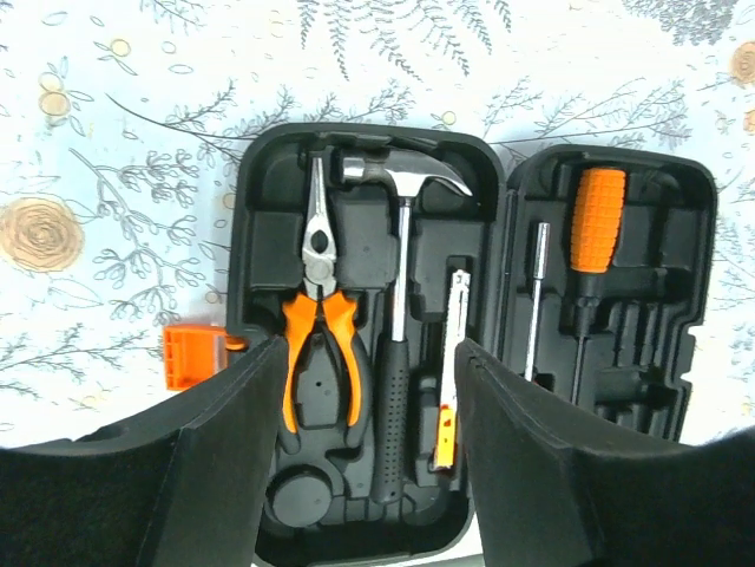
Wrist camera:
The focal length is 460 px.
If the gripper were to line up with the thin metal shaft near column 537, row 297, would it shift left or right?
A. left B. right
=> B.
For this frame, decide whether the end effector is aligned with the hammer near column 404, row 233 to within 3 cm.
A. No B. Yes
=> A.
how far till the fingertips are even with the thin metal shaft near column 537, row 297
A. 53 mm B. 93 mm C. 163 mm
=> B.
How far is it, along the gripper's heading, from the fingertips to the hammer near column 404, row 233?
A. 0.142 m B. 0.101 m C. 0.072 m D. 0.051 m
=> B.
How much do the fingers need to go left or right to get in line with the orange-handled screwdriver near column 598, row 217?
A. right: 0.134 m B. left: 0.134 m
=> A.
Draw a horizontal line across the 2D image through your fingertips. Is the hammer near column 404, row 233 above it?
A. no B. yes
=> B.
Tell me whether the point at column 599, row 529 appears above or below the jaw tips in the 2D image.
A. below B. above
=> A.
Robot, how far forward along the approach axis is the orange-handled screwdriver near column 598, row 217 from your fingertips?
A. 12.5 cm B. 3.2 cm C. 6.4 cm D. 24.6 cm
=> A.
